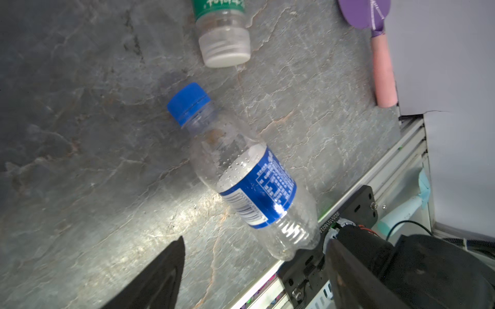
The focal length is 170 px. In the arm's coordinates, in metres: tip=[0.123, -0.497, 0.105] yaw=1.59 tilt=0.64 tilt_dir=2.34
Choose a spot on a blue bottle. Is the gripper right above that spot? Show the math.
Blue bottle: at (248, 184)
Going straight down, the gripper lands at: (208, 204)
Offset right in the image ≈ 0.013 m
Offset up in the image ≈ 0.029 m
Image right, in the arm's axes = (cos(yaw), sin(yaw)) = (cos(1.59), sin(1.59)) = (-0.019, 1.000)
Image up, in the arm's axes = (-sin(yaw), cos(yaw)) = (-1.000, -0.019)
Move = offset right × image right + offset up × image up = 0.013 × (-0.019, 1.000) + 0.029 × (-1.000, -0.019) = (-0.029, 0.012) m
Target = tip + move = (0.123, -0.497) + (-0.029, 0.012) = (0.094, -0.485) m
Length of the move = √((-0.029)² + 0.012²) = 0.031 m
Lined up (within 0.02 m)? 0.031 ≥ 0.02, so no
